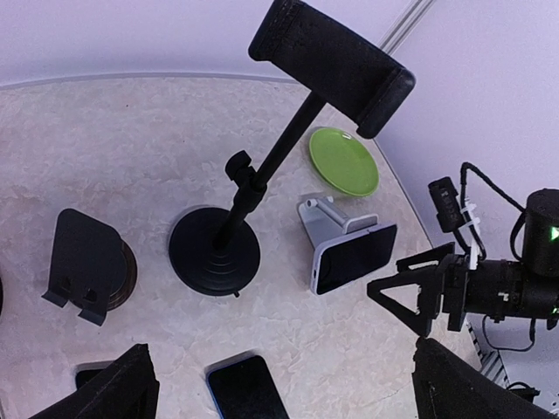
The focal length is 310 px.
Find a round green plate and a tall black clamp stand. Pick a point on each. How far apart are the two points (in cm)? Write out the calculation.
Round green plate: pixel (342, 161), depth ≈ 55.6 cm
Tall black clamp stand: pixel (348, 74), depth ≈ 12.9 cm
Gap across the image ≈ 8.9 cm
Depth gap = 55.6 - 12.9 = 42.7 cm
Straight-line distance = √(gap across the image² + depth gap²) = √(8.9² + 42.7²) = 43.6 cm
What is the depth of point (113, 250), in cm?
23.7
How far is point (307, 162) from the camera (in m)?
0.523
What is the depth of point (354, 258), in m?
0.394
